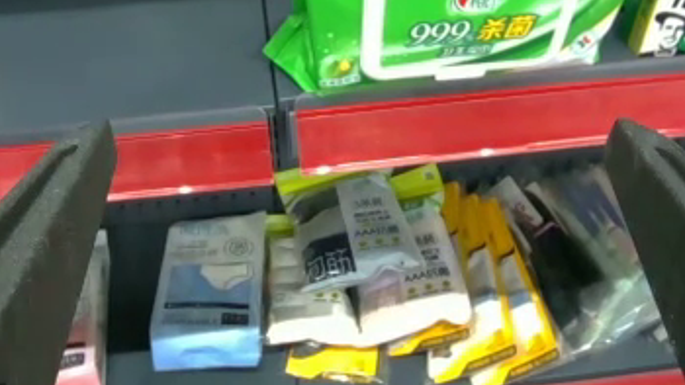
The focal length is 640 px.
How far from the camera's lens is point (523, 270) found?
82.2 cm

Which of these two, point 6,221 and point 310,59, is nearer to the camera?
point 6,221

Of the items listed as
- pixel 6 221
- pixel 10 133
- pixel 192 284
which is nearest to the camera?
pixel 6 221

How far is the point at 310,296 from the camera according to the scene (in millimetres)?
750

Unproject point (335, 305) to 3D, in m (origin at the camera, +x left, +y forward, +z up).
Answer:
(0.009, 0.753, -0.132)

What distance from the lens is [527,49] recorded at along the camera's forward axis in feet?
1.222

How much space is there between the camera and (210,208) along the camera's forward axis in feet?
2.694

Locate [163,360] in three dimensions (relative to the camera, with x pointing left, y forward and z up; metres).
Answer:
(0.204, 0.724, -0.192)

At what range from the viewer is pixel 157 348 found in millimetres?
716

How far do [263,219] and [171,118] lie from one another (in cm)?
44.3

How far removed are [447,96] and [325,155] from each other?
0.263ft

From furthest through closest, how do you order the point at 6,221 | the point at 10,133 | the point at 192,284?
the point at 192,284, the point at 10,133, the point at 6,221

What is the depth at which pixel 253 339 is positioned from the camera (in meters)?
0.726

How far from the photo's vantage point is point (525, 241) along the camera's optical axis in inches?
34.30

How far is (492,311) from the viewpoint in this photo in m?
0.773

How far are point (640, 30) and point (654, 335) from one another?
0.588m

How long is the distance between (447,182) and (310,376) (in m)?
0.321

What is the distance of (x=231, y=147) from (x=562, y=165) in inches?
26.43

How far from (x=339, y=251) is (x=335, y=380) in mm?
151

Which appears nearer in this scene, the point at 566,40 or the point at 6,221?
the point at 6,221

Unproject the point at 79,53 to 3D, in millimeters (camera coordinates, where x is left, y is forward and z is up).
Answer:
(178, 417, 94)

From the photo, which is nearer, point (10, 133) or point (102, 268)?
point (10, 133)

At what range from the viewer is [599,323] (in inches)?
32.07
